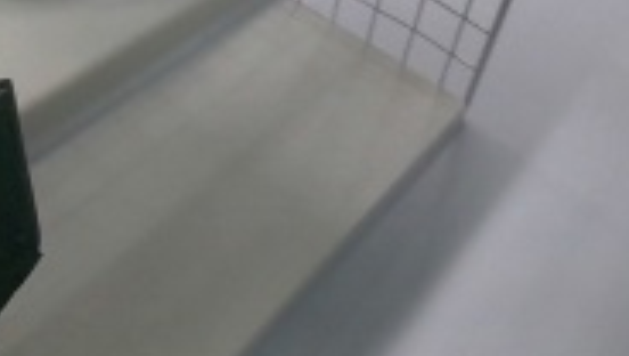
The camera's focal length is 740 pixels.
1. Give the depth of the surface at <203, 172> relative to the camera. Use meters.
0.356 m
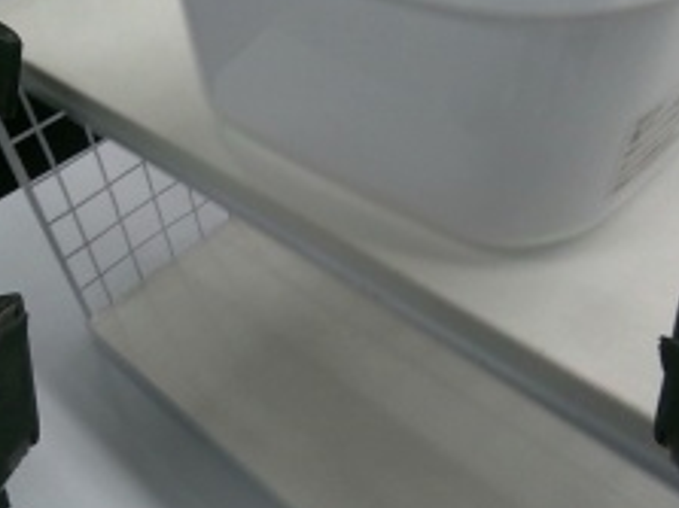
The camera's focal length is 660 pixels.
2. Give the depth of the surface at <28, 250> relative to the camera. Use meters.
0.454 m
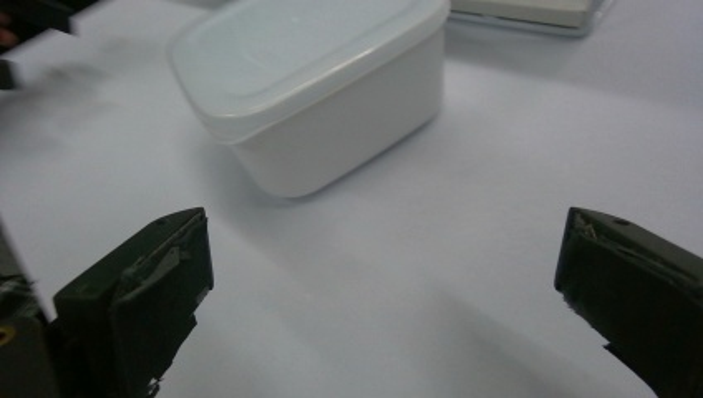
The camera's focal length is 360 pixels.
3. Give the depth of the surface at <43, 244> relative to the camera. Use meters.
0.230 m
